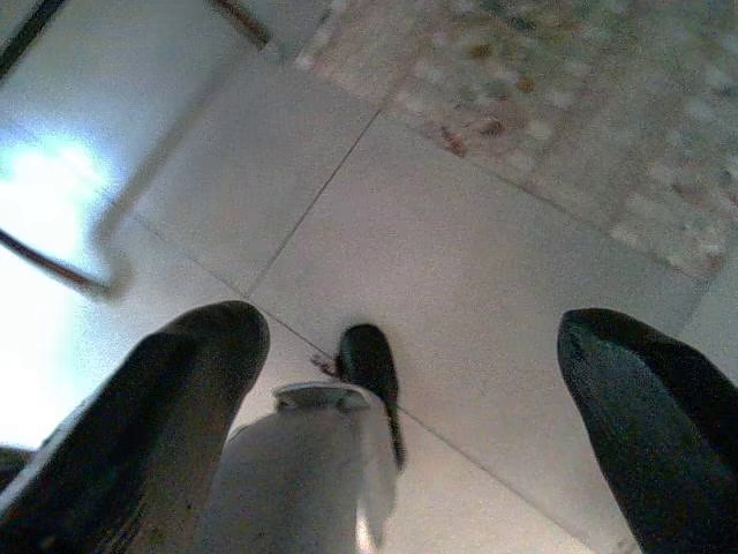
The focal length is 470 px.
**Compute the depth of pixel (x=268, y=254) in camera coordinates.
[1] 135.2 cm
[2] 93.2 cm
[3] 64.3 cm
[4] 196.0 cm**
3

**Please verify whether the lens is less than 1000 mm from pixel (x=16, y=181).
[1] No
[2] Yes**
2

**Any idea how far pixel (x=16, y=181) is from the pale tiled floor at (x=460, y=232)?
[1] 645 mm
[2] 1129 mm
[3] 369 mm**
1

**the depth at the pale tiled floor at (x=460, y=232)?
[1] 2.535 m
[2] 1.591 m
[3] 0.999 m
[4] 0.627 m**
4

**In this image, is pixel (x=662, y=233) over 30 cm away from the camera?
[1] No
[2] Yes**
2

